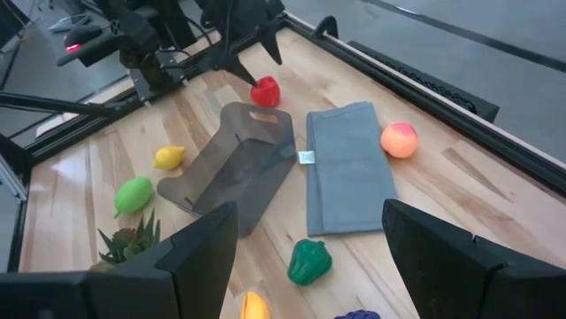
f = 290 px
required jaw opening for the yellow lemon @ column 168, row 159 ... 5 centimeters
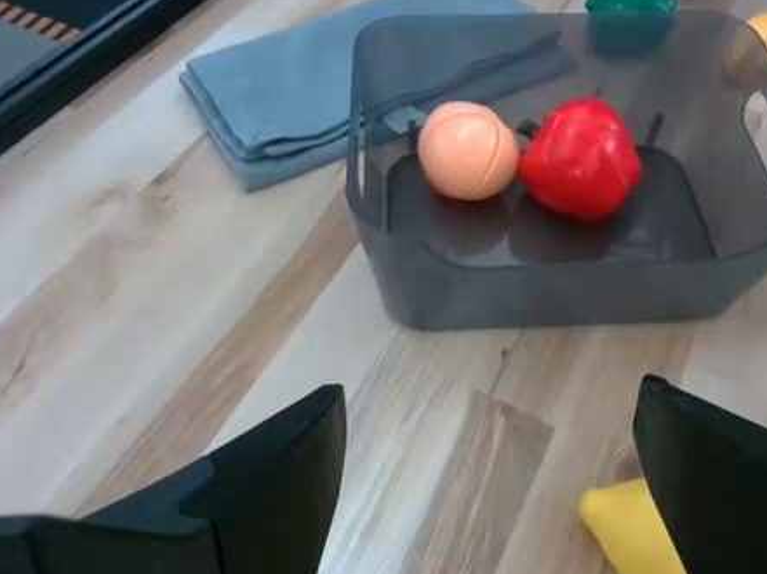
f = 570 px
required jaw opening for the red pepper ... 6 centimeters
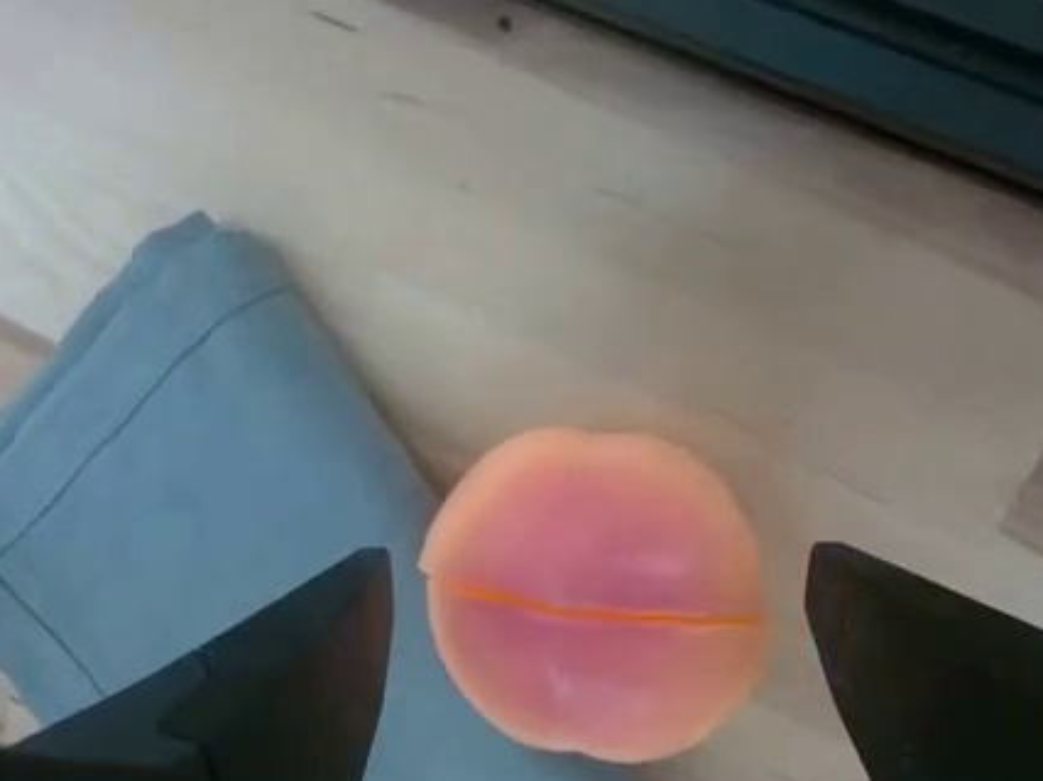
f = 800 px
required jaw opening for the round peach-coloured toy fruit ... 5 centimeters
